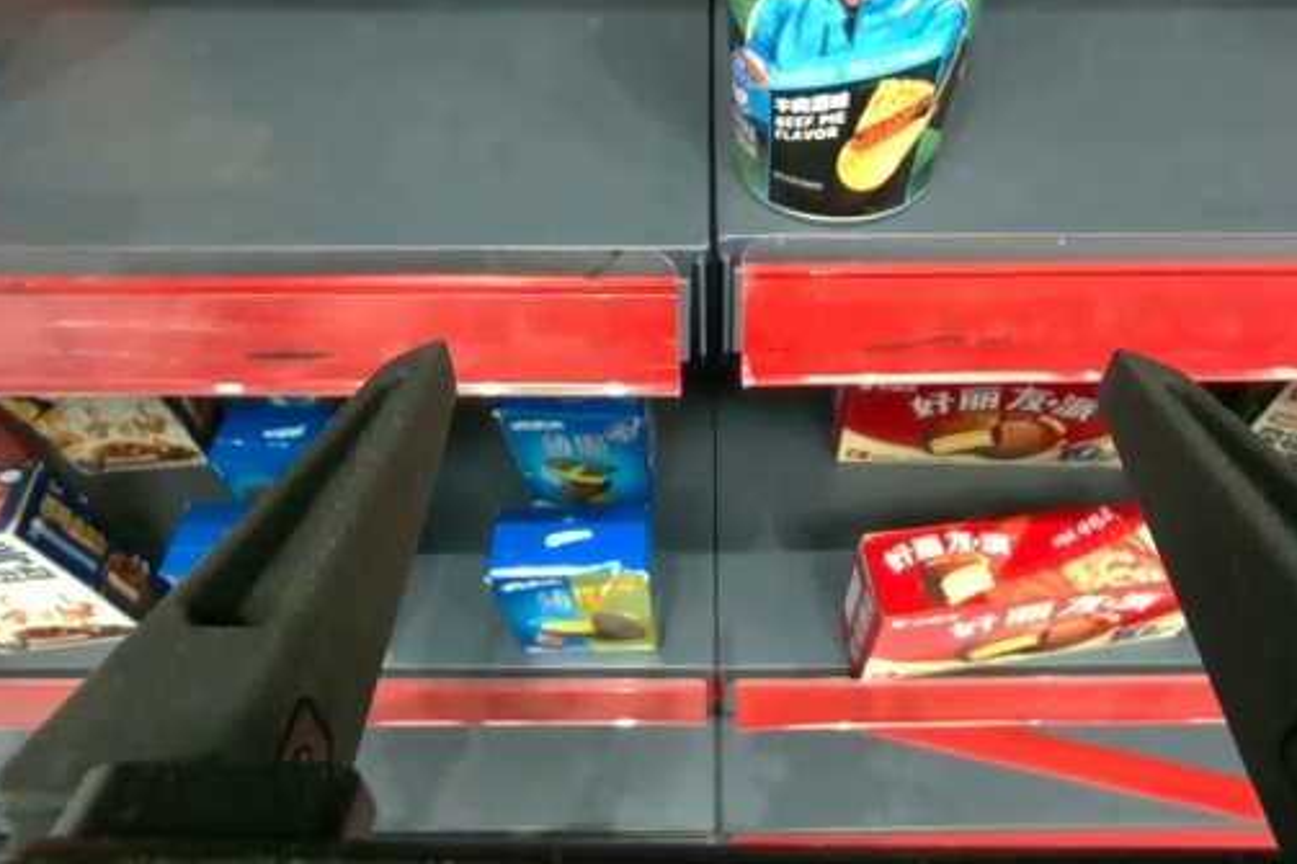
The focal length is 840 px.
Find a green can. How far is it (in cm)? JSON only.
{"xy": [849, 3], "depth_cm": 20.1}
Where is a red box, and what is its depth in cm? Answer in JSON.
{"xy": [1017, 589], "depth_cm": 47.8}
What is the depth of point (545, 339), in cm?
26.4
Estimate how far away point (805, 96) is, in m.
0.221
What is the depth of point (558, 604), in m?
0.492
